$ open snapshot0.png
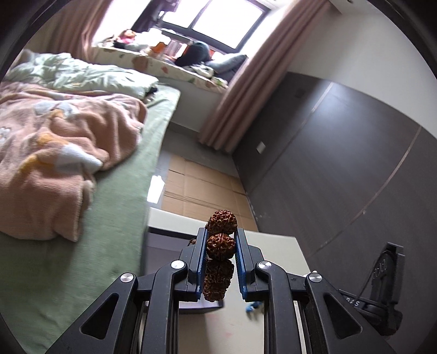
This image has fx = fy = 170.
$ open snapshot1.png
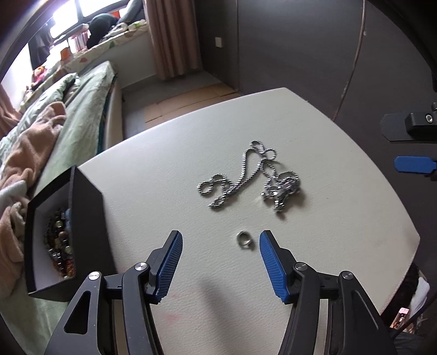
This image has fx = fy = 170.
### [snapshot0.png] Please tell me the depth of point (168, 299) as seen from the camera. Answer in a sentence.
The depth of point (168, 299) is 0.053m.

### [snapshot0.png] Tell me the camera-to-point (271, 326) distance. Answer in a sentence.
In camera coordinates, point (271, 326) has a depth of 0.042m.

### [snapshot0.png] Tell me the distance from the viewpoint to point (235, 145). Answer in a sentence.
Along the camera's viewing axis, point (235, 145) is 1.791m out.

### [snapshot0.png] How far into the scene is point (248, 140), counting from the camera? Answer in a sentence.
Looking through the camera, point (248, 140) is about 1.680m away.

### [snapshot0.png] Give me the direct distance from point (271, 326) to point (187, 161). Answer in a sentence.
Point (271, 326) and point (187, 161) sit about 1.389m from each other.

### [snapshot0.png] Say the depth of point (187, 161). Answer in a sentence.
Along the camera's viewing axis, point (187, 161) is 1.371m out.

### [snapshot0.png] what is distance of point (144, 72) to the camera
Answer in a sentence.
Relative to the camera, point (144, 72) sits at a depth of 1.172m.

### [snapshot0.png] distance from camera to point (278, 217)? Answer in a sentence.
The z-distance from the camera to point (278, 217) is 1.040m.

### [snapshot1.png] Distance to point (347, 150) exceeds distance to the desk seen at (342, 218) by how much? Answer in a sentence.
How much farther point (347, 150) is than the desk seen at (342, 218) from the camera: 0.041m.

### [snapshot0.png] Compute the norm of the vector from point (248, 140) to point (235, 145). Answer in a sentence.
The actual distance between point (248, 140) and point (235, 145) is close to 0.174m.

